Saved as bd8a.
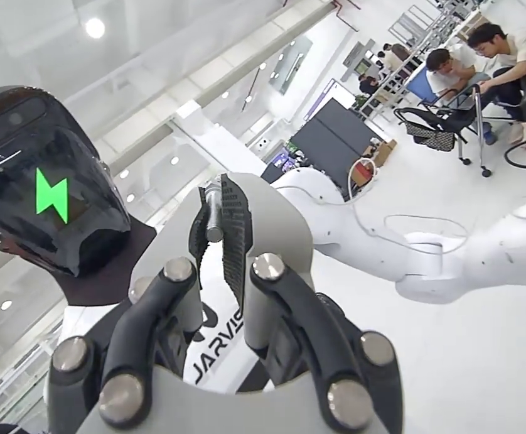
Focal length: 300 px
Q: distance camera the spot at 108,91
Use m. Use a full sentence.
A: Along the camera's viewing axis, the spot at 108,91 is 4.25 m out.
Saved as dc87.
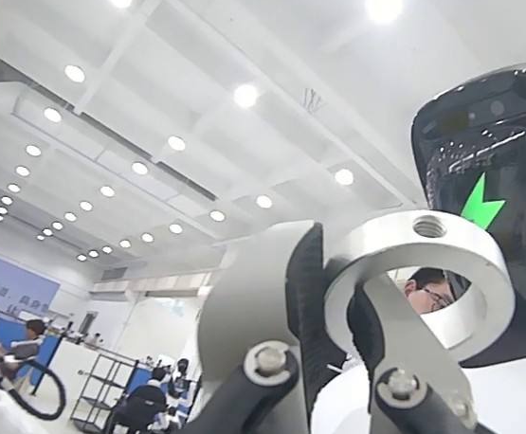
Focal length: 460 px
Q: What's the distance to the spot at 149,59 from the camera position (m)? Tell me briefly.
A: The spot at 149,59 sits 6.06 m from the camera.
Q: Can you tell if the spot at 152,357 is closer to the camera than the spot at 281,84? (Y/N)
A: N
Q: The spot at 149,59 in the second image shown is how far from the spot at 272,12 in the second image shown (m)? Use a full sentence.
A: The direct distance between the spot at 272,12 in the second image shown and the spot at 149,59 in the second image shown works out to 1.82 m.
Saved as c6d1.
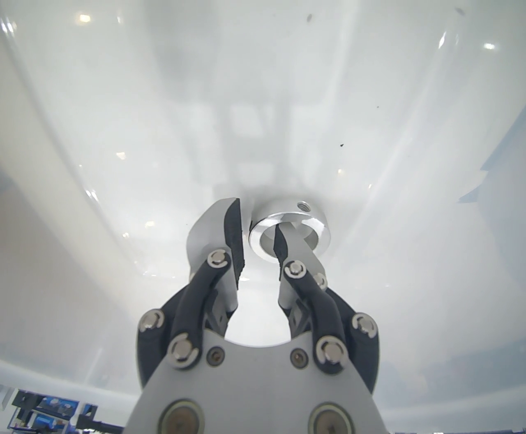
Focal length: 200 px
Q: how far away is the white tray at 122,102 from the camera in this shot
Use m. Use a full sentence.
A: The distance from the camera to the white tray at 122,102 comes out to 0.08 m.
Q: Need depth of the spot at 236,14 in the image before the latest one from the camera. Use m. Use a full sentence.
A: Seen from the camera, the spot at 236,14 in the image before the latest one lies at a depth of 5.13 m.
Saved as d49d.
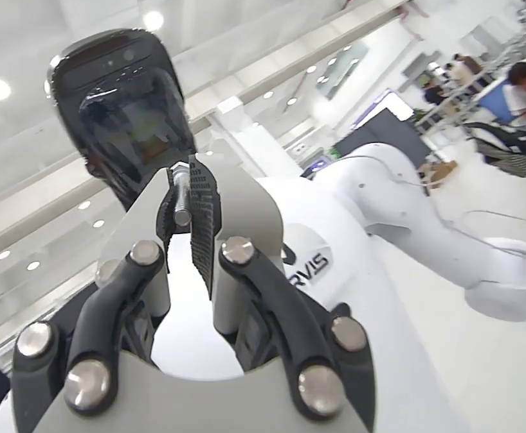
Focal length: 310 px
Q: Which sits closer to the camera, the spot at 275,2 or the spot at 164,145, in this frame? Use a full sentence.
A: For the spot at 275,2 versus the spot at 164,145, closer to the camera is the spot at 164,145.
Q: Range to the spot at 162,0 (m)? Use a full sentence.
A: The camera sees the spot at 162,0 at a depth of 3.53 m.
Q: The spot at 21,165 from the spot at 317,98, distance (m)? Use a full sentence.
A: The 3D distance between the spot at 21,165 and the spot at 317,98 comes to 5.96 m.
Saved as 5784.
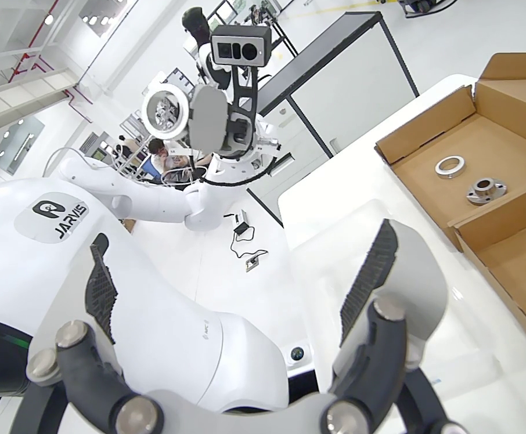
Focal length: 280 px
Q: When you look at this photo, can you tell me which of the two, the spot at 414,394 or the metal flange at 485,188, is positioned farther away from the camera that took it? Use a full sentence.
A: Of the spot at 414,394 and the metal flange at 485,188, the one sitting further away is the metal flange at 485,188.
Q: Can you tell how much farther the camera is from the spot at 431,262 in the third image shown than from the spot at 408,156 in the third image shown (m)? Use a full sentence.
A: Compared with the spot at 408,156 in the third image shown, the spot at 431,262 in the third image shown is farther from the lens by 0.06 m.
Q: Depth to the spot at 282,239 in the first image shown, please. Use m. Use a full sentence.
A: Looking through the camera, the spot at 282,239 in the first image shown is about 0.10 m away.
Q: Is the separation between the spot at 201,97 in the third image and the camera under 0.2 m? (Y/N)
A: Y
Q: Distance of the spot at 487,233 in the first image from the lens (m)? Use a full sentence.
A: The photo places the spot at 487,233 in the first image at a depth of 0.42 m.
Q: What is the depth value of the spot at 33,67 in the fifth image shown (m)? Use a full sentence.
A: The depth at the spot at 33,67 in the fifth image shown is 5.09 m.
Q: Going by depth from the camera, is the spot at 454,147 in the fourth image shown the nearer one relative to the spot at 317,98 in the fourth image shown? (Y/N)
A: Y
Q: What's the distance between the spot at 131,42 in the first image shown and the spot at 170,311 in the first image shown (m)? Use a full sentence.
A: The Euclidean distance from the spot at 131,42 in the first image shown to the spot at 170,311 in the first image shown measures 5.07 m.
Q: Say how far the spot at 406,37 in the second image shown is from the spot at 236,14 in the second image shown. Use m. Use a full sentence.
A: From the spot at 406,37 in the second image shown to the spot at 236,14 in the second image shown it is 1.83 m.
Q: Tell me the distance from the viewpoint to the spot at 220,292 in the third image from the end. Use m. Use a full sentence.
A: The camera is separated from the spot at 220,292 in the third image from the end by 0.08 m.
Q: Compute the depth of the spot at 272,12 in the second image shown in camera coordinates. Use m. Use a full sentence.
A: Relative to the camera, the spot at 272,12 in the second image shown sits at a depth of 5.03 m.
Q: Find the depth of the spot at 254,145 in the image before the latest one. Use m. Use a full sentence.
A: The estimated depth of the spot at 254,145 in the image before the latest one from the camera is 4.95 m.
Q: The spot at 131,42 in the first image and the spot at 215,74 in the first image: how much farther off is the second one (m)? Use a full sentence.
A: The difference in camera distance, the spot at 215,74 in the first image minus the spot at 131,42 in the first image, is 1.17 m.
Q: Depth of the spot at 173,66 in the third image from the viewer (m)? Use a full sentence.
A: From the lens, the spot at 173,66 in the third image is about 0.07 m away.
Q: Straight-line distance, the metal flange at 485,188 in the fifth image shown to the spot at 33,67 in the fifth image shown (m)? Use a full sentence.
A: The metal flange at 485,188 in the fifth image shown and the spot at 33,67 in the fifth image shown are 7.29 m apart.
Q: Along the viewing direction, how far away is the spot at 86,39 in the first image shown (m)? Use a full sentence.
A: Looking through the camera, the spot at 86,39 in the first image shown is about 3.50 m away.
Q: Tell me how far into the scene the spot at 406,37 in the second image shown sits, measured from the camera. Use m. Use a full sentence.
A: The z-distance from the camera to the spot at 406,37 in the second image shown is 4.66 m.
